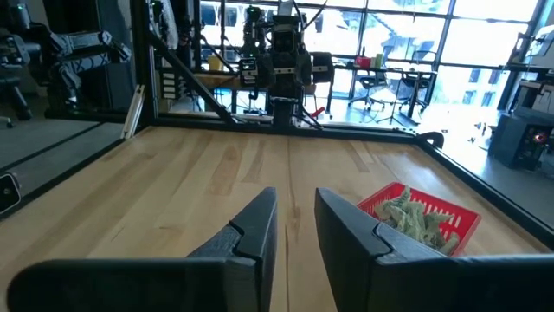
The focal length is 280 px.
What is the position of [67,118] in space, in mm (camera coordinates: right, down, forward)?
(-562, -97, 753)

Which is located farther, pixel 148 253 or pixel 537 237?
pixel 537 237

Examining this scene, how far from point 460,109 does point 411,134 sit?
13.849ft

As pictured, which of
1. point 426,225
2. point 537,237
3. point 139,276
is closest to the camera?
point 139,276

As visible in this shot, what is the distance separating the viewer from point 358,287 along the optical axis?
7.0 centimetres

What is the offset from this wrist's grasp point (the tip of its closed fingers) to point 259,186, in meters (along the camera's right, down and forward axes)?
(-0.038, 0.037, 0.375)

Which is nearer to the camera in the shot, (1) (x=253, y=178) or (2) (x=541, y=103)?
(1) (x=253, y=178)

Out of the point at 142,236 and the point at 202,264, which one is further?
the point at 142,236

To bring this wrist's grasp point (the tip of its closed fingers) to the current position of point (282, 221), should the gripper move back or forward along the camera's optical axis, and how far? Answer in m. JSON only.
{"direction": "forward", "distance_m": 0.288}

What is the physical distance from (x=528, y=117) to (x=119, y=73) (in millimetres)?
4390

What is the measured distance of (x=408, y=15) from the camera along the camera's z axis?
4195 mm

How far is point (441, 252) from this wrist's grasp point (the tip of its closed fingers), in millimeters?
292

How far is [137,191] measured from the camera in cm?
44.3

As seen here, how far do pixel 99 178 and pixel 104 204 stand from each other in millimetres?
90

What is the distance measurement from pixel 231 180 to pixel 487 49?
5132 millimetres

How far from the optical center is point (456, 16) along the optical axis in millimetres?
4097

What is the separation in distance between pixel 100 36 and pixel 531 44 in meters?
4.573

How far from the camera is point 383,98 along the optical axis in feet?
14.780

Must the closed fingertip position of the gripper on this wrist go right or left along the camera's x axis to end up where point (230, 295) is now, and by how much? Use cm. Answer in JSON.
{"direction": "left", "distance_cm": 1.6}

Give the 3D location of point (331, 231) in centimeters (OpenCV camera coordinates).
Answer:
(1.8, 2.4, 8.8)

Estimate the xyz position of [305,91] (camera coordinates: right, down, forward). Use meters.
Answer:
(0.061, -0.129, 0.579)

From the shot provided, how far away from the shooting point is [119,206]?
0.400 meters

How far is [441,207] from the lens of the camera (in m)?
0.367

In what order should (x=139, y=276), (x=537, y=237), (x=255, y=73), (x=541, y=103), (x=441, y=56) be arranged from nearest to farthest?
(x=139, y=276)
(x=537, y=237)
(x=255, y=73)
(x=541, y=103)
(x=441, y=56)

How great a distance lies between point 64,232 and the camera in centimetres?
34.2

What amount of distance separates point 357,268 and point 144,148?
616 millimetres

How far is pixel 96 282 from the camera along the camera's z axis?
0.034 metres
